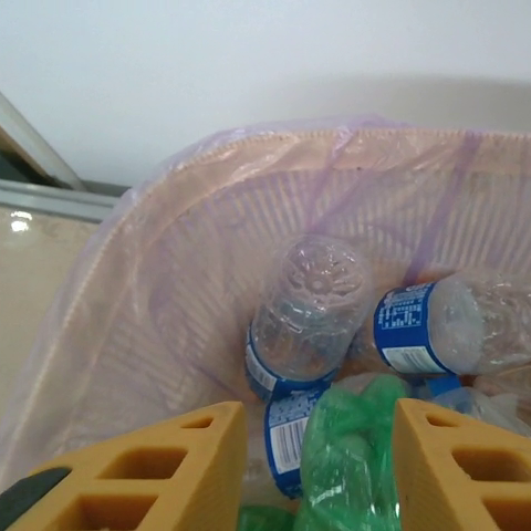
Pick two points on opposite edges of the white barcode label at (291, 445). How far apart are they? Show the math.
True size ≈ 2.3 cm
Edges: (287, 424), (296, 468)
Size in the image = √((296 - 287)² + (468 - 424)²) = 45 px
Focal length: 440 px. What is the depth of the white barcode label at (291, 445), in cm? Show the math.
Depth = focal length · true size / size in the image = 440 · 2.3 / 45 = 22.5 cm
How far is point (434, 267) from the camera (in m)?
0.269
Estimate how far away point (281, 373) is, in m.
0.264
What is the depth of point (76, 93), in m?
0.531
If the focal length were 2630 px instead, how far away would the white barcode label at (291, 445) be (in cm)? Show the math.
Depth = focal length · true size / size in the image = 2630 · 2.3 / 45 = 134.4 cm
